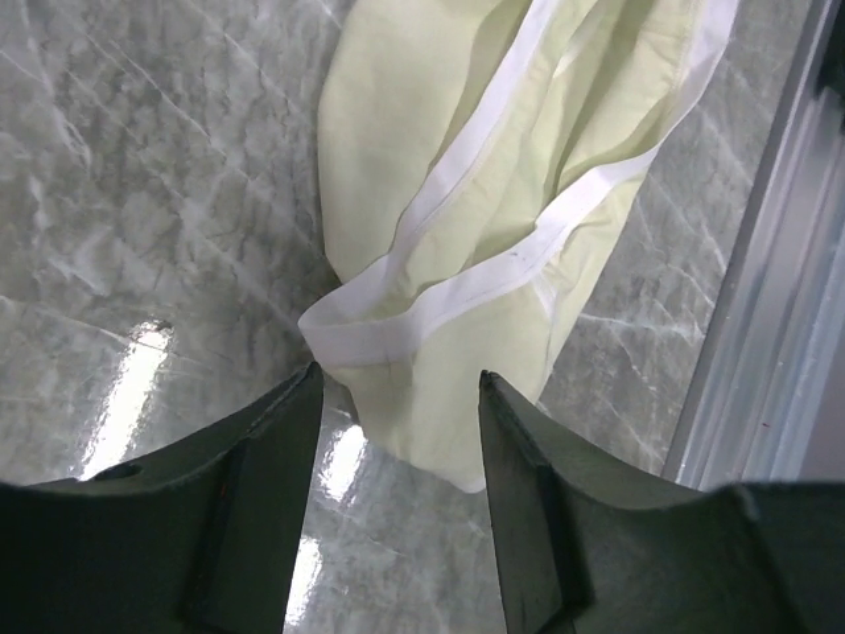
Sideways distance, fingertips to the underwear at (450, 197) (metres)?
Right: 0.017 m

The underwear: still ahead of the fingertips after they advance 0.2 m in the direction they face?
No

